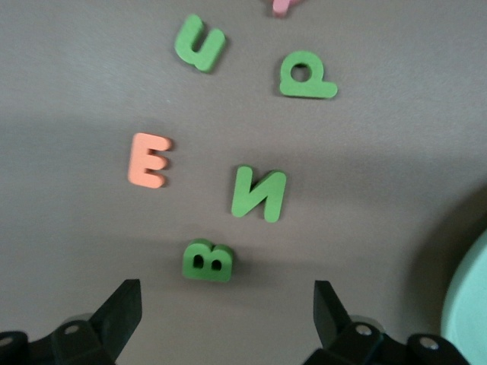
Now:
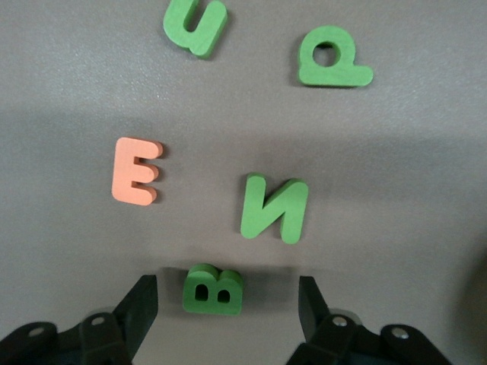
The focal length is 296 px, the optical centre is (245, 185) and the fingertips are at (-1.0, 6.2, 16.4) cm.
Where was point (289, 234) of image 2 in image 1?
[270, 214]
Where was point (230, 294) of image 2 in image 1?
[221, 264]
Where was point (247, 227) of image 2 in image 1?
[237, 208]
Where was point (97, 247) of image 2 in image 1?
[114, 222]
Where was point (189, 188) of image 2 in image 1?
[190, 175]
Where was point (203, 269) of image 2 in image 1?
[200, 242]
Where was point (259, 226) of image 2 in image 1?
[247, 208]
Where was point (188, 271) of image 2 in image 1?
[188, 243]
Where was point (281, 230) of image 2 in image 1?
[264, 210]
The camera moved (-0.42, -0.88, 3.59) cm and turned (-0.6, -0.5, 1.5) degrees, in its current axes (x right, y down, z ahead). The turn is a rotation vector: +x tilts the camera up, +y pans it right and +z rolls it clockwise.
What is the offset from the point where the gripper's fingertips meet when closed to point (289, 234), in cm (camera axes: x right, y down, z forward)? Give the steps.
Match in image 1: (270, 214)
Lens distortion: small
Without the rotation = (270, 214) rotated by (0.6, 0.5, -1.5) degrees = (273, 210)
Parallax in y = 210 - 234 = -24 px
Pixels from centre = 210 - 185 = 25 px
Depth = (focal length * move down - pixels from centre * move ahead) / parallax = (296 * (-0.88) - 25 * 3.59) / (-24) = (-260.48 - 89.75) / (-24) = -350.23 / (-24) = 14.6 cm
Right of the camera = (x - centre x) * depth / focal length = (289 - 245) * 14.6 / 296 = 2.2 cm
Down from the camera = (y - centre y) * depth / focal length = (234 - 185) * 14.6 / 296 = 2.4 cm
From the fingertips = (right, down, depth) - fingertips = (2.2, 2.4, 14.6) - (-1.0, 6.2, 16.4) = (3.2, -3.8, -1.8) cm
Is that point where the fingertips would close? no
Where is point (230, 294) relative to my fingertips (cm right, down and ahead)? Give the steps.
Match in image 1: (221, 264)
Lens distortion: small
Without the rotation = (221, 264) rotated by (0.6, 0.5, -1.5) degrees = (226, 261)
Parallax in y = 261 - 294 = -33 px
Pixels from centre = 261 - 185 = 76 px
Depth = (focal length * move down - pixels from centre * move ahead) / parallax = (296 * (-0.88) - 76 * 3.59) / (-33) = (-260.48 - 272.84) / (-33) = -533.32 / (-33) = 16.2 cm
Right of the camera = (x - centre x) * depth / focal length = (230 - 245) * 16.2 / 296 = -0.8 cm
Down from the camera = (y - centre y) * depth / focal length = (294 - 185) * 16.2 / 296 = 6.0 cm
From the fingertips = (right, down, depth) - fingertips = (-0.8, 6.0, 16.2) - (-1.0, 6.2, 16.4) = (0.2, -0.2, -0.2) cm
Is that point where the fingertips would close? yes
